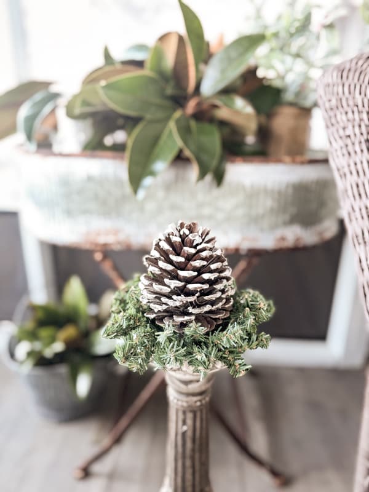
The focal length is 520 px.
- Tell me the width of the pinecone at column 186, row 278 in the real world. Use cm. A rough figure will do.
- 10 cm
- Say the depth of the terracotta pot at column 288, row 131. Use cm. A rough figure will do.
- 96 cm
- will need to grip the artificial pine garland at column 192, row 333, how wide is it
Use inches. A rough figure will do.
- 7 in
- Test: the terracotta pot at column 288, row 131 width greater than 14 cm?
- No
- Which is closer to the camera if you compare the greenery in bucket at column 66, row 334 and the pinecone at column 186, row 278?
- The pinecone
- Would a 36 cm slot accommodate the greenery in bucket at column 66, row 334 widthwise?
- Yes
